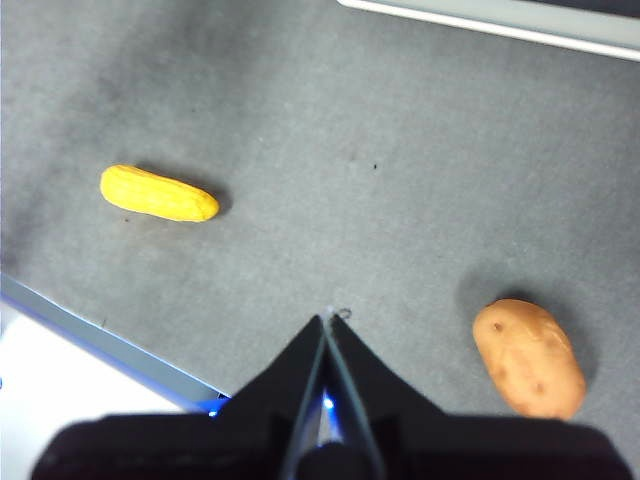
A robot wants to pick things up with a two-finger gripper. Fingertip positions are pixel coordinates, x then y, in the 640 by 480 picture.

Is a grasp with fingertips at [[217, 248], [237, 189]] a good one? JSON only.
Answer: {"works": false, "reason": "misses"}

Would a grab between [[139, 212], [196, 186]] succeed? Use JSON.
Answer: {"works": false, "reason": "too_narrow"}

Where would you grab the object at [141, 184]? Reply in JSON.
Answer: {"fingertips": [[158, 227], [176, 171]]}

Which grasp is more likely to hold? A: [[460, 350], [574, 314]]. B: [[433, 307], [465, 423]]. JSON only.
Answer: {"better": "A", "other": "misses"}

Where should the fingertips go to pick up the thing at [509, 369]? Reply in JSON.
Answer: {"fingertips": [[473, 372], [581, 336]]}

